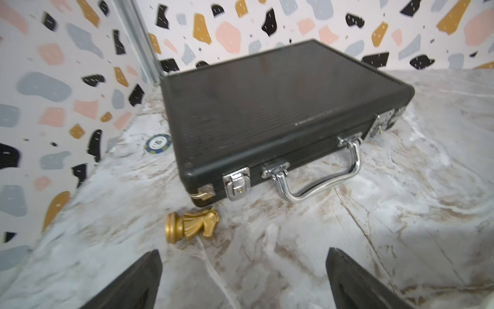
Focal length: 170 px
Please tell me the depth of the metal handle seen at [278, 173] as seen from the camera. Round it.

19cm

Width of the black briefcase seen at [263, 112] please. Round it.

29cm

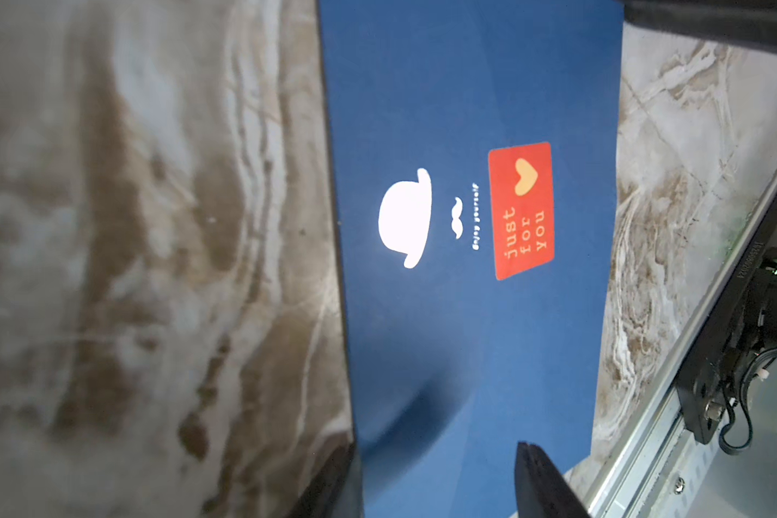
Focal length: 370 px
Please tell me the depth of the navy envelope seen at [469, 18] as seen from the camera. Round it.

9cm

